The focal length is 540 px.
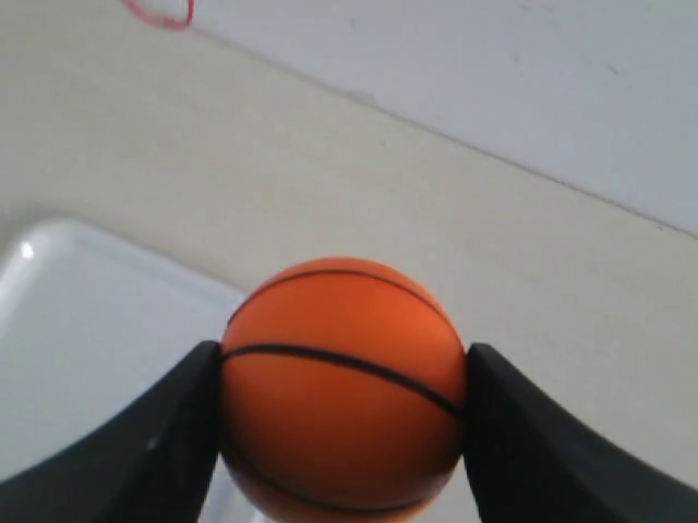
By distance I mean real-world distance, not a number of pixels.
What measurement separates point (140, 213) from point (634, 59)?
302 millimetres

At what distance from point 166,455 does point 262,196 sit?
289mm

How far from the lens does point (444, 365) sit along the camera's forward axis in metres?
0.10

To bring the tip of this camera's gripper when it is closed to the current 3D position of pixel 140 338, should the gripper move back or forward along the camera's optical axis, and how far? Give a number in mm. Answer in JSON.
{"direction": "forward", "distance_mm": 205}

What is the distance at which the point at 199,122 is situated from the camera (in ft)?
1.26

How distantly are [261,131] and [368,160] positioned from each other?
3.11 inches

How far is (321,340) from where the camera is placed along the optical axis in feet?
0.33

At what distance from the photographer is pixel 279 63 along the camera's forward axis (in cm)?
40.1

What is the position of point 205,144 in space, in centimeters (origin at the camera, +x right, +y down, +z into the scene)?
(-9.9, -6.7, 37.7)

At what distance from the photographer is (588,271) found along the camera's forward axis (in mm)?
353

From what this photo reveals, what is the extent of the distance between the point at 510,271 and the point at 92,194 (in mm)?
281

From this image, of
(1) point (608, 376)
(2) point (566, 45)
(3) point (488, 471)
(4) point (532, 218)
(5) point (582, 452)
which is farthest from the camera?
(4) point (532, 218)

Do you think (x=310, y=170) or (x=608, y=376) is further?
(x=310, y=170)

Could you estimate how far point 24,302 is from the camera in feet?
1.08

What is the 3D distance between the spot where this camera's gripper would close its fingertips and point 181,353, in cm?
22.7

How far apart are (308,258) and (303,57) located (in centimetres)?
14.6

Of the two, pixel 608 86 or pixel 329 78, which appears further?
pixel 329 78

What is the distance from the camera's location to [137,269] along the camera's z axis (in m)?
0.34

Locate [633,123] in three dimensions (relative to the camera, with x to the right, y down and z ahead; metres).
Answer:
(0.163, -0.066, 0.310)

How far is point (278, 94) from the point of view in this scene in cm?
39.5

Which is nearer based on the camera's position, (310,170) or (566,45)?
(566,45)

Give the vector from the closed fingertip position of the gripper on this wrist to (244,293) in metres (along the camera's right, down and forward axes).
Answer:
(-0.064, 0.002, 0.216)

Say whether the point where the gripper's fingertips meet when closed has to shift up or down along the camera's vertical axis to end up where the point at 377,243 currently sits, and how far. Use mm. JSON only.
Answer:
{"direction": "up", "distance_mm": 29}

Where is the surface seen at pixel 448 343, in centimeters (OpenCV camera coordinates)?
(2.1, 2.1, 10.9)

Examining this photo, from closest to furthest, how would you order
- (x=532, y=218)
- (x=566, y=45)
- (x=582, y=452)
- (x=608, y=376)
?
1. (x=582, y=452)
2. (x=566, y=45)
3. (x=608, y=376)
4. (x=532, y=218)

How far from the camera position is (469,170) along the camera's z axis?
14.91 inches

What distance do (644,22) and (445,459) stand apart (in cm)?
24.1
